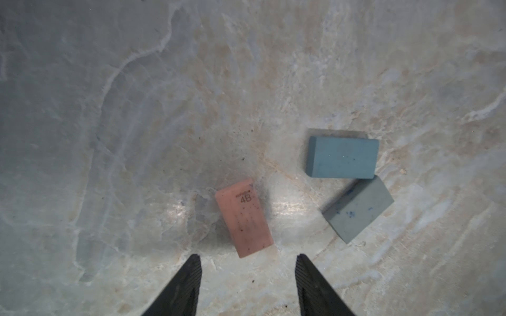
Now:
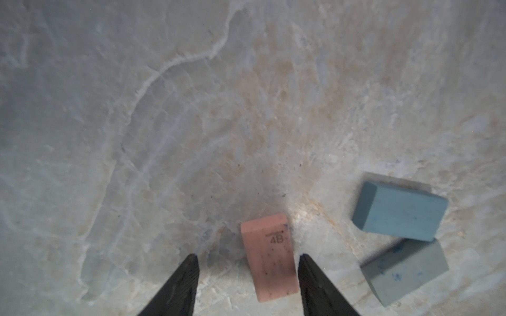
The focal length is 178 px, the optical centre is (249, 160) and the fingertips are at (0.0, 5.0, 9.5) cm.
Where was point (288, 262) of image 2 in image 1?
[259, 217]
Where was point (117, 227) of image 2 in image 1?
[103, 209]
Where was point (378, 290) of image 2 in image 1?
[337, 229]
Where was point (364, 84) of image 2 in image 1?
[291, 55]
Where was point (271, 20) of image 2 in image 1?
[205, 14]
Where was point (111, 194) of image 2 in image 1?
[94, 180]
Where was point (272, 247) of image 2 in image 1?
[242, 206]
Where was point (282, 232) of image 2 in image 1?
[249, 191]
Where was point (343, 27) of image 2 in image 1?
[264, 11]
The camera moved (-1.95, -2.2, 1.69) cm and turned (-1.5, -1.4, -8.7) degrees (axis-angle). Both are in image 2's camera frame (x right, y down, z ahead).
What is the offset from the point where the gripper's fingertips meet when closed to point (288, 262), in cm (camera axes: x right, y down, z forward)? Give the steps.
Match in image 1: (259, 217)
Lens distortion: small
Corrected for the turn = (259, 217) rotated by (1.5, 1.4, 8.7) degrees = (255, 213)
Disparity in y = 213 − 262 = -49 px
Pixels from centre = 213 − 160 = 53 px
Depth = (focal length × move down − pixels from centre × move ahead) / disparity = (178 × (-2.2) − 53 × 1.69) / (-49) = (-391.6 − 89.57) / (-49) = -481.17 / (-49) = 9.8 cm
Right of the camera ≈ 2.2 cm
Down from the camera ≈ 5.3 cm
Offset = (right, down, depth) − fingertips = (2.2, 5.3, 9.8) − (0.0, 5.0, 9.5) = (2.2, 0.3, 0.3) cm
Between the fingers? maybe
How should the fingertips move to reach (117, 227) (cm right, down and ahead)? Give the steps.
Match in image 1: (103, 209)
Lens distortion: small
Corrected for the turn = (103, 209) rotated by (1.5, 1.4, 8.7) degrees = (106, 181)
Disparity in y = 181 − 227 = -46 px
Pixels from centre = 181 − 160 = 21 px
Depth = (focal length × move down − pixels from centre × move ahead) / disparity = (178 × (-2.2) − 21 × 1.69) / (-46) = (-391.6 − 35.49) / (-46) = -427.09 / (-46) = 9.3 cm
Right of the camera ≈ -6.9 cm
Down from the camera ≈ 3.3 cm
Offset = (right, down, depth) − fingertips = (-6.9, 3.3, 9.3) − (0.0, 5.0, 9.5) = (-6.9, -1.7, -0.2) cm
Between the fingers? no
